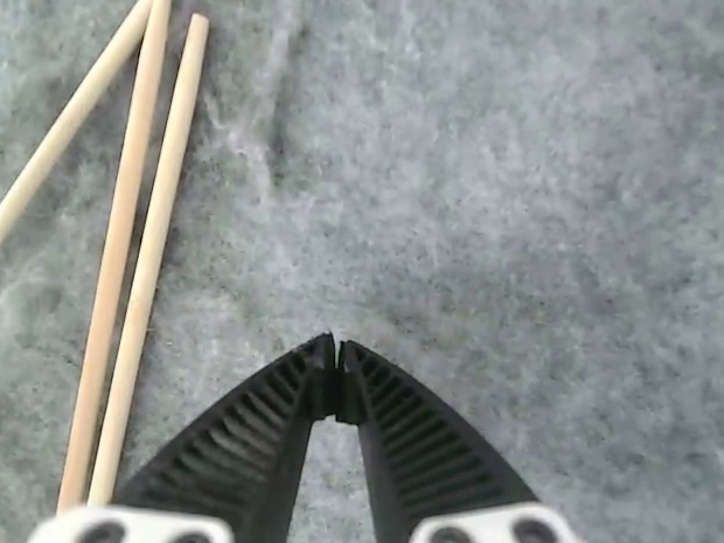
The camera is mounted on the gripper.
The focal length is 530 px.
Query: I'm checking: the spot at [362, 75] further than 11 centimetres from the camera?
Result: Yes
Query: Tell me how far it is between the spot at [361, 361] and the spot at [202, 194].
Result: That's roughly 6.4 centimetres.
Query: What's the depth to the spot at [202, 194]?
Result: Roughly 14.3 centimetres.
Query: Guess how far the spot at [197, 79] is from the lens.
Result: The spot at [197, 79] sits about 14.2 centimetres away.
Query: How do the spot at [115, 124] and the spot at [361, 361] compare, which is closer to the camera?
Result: The spot at [361, 361] is closer to the camera.
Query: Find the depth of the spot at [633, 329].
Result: That's 12.3 centimetres.
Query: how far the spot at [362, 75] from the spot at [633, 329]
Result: The distance is about 9.1 centimetres.
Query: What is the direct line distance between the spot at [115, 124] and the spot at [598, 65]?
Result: Roughly 12.7 centimetres.
